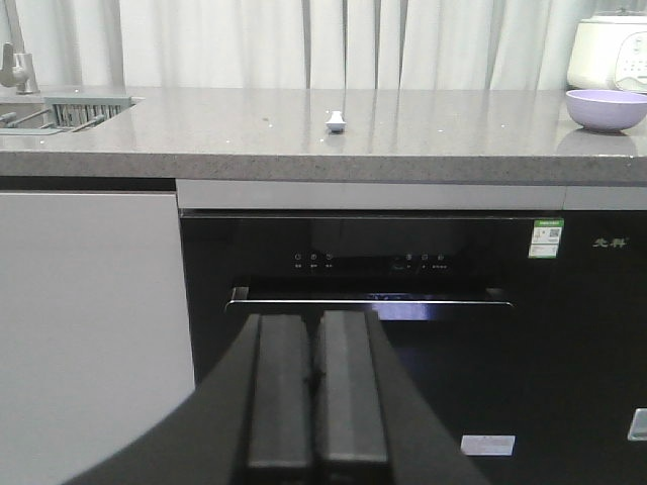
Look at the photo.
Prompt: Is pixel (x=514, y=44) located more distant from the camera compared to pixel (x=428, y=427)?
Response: yes

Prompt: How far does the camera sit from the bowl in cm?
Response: 81.7 centimetres

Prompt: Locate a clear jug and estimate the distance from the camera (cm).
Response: not in the image

